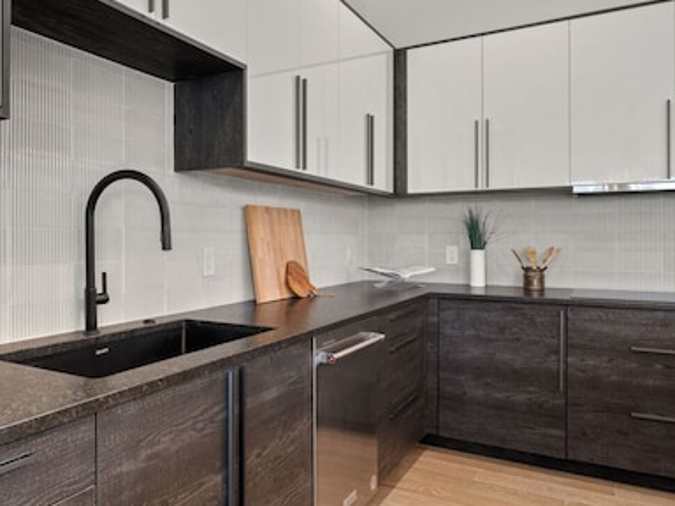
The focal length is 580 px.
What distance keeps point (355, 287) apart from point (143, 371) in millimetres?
2245

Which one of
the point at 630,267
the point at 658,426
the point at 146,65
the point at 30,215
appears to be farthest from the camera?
the point at 630,267

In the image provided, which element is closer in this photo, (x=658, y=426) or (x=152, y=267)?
(x=152, y=267)

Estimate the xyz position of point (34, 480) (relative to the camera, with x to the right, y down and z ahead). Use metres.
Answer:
(-0.52, 0.39, 0.95)

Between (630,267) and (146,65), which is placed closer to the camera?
(146,65)

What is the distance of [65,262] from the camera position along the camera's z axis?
5.60 feet

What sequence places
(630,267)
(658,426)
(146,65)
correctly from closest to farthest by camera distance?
(146,65)
(658,426)
(630,267)

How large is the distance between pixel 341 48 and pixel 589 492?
2.35 m

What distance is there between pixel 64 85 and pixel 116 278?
0.65 m

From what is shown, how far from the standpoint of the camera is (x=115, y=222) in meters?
1.88

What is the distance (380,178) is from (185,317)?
1602 millimetres

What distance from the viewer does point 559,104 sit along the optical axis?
10.3 feet

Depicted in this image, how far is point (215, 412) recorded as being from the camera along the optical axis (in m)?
1.43

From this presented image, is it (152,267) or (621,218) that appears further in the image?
(621,218)

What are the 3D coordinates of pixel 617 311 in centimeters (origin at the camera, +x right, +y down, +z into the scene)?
(127, 26, 284)

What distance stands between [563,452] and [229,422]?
2055 mm

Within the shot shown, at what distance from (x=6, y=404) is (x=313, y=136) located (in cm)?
183

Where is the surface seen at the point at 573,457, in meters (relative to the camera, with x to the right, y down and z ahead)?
(1.10, 0.96, 2.93)

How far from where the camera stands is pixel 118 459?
3.69ft

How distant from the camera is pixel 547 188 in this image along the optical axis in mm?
3213

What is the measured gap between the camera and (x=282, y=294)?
2749mm

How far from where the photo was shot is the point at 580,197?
340cm

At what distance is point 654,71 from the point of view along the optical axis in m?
2.96
